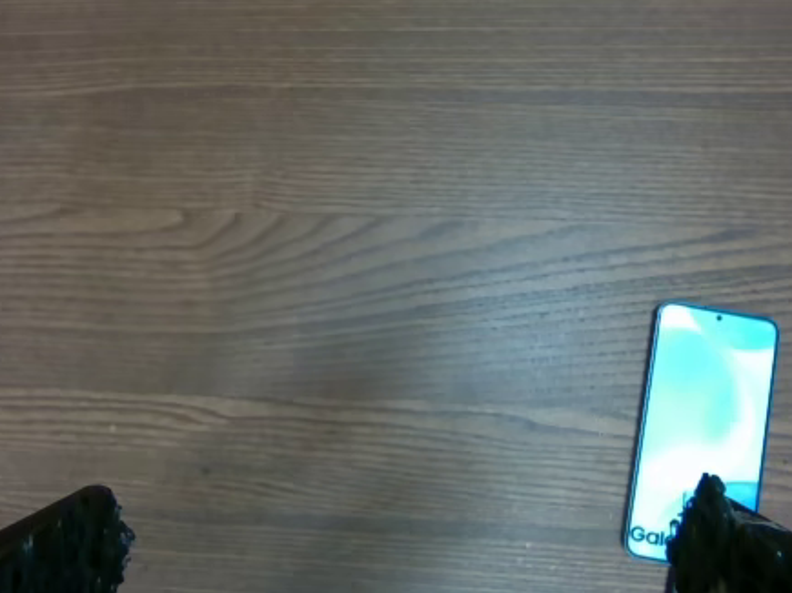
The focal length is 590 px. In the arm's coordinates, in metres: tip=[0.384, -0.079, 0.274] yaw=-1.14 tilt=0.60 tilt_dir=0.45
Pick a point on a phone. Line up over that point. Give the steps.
Phone: at (714, 346)
Spot straight below the gripper: (414, 431)
Offset right in the picture ~ 0.186 m
Offset up in the picture ~ 0.053 m
Picture right, in the arm's axes = (cos(yaw), sin(yaw)) = (cos(-1.14), sin(-1.14)) = (0.418, -0.909)
Picture up, in the arm's axes = (-sin(yaw), cos(yaw)) = (0.909, 0.418)
Move = offset right * picture right + offset up * picture up = 0.186 * (0.418, -0.909) + 0.053 * (0.909, 0.418) = (0.126, -0.147) m
New position = tip + move = (0.384, -0.079) + (0.126, -0.147) = (0.510, -0.226) m
Length of the move = sqrt(0.126**2 + (-0.147)**2) = 0.194 m
Lined up before the move (within 0.02 m)? 0.194 >= 0.02, so no
